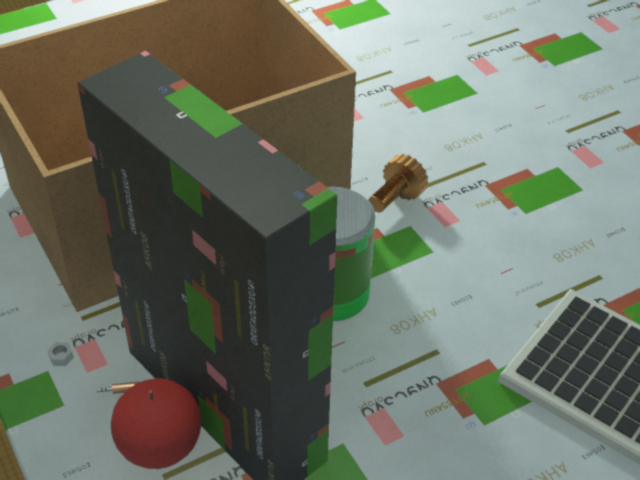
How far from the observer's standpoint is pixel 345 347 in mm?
917

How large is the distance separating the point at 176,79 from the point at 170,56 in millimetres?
371

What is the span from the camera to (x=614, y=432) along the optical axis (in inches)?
33.06

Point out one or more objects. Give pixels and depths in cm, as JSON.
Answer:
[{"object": "bolt", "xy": [400, 182], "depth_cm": 102.8}, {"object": "nut", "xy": [58, 349], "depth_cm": 90.4}]

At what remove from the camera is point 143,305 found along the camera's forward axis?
0.815 metres

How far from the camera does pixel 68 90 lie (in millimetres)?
1016

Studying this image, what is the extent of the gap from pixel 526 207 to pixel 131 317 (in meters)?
0.437

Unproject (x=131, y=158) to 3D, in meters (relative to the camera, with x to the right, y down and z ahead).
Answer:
(-0.129, -0.056, 0.686)

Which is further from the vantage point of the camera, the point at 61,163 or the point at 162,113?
the point at 61,163

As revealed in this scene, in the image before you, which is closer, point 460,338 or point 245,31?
point 460,338

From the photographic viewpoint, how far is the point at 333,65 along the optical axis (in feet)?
3.130

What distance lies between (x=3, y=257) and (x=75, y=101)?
0.575ft

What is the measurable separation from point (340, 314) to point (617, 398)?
0.254m

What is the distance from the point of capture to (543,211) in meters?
1.047

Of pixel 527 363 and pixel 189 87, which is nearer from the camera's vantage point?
pixel 189 87

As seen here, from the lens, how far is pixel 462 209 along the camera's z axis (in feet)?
3.436

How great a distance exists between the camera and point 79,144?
3.500 feet

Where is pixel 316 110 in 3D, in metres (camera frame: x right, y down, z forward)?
(-0.003, -0.121, 0.934)
